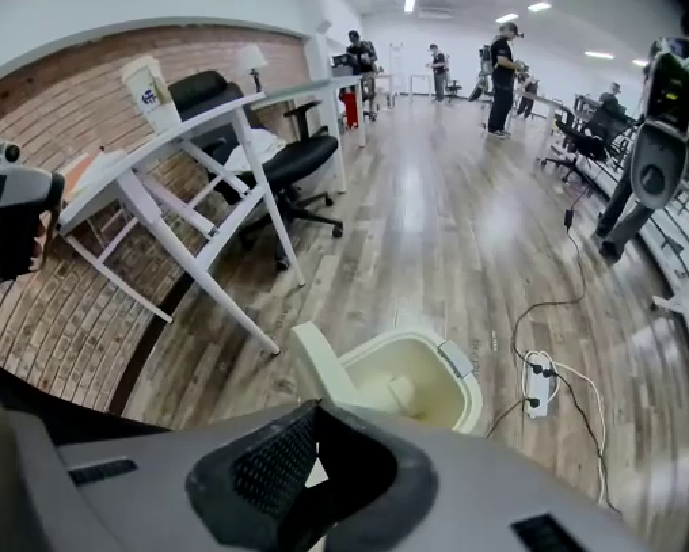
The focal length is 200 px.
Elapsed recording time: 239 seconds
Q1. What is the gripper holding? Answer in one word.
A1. Nothing

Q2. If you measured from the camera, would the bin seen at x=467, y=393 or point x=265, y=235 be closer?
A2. the bin seen at x=467, y=393

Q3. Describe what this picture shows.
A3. A wide-angle view of a bright room with a wood-look floor, a cream bin and a power strip in front, a white table and black chair by a brick wall, and several people in the background.

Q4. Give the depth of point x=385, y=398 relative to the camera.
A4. 22.4 inches

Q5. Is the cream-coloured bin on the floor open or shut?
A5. Open

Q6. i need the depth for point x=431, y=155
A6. 73.4 inches

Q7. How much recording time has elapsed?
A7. The elapsed recording time is 239 seconds.

